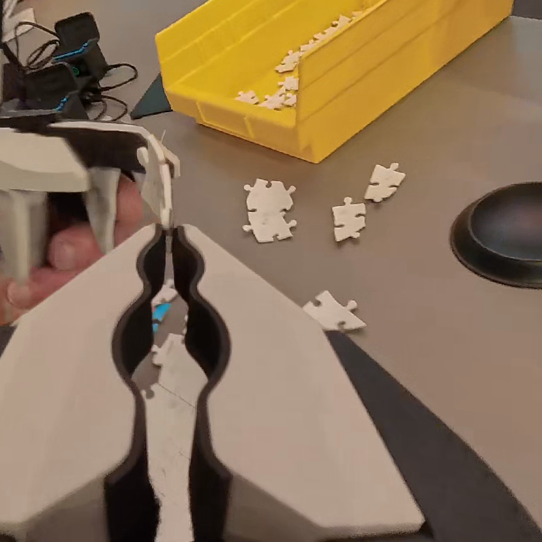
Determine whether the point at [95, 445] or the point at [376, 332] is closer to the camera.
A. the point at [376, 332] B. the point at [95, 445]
B
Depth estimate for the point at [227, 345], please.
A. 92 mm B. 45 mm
A
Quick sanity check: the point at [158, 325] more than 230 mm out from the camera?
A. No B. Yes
B
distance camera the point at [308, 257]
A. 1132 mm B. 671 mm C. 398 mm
C
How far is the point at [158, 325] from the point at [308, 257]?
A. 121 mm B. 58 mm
A
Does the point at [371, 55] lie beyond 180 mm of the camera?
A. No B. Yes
B
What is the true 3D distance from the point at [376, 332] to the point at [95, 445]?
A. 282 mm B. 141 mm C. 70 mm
A
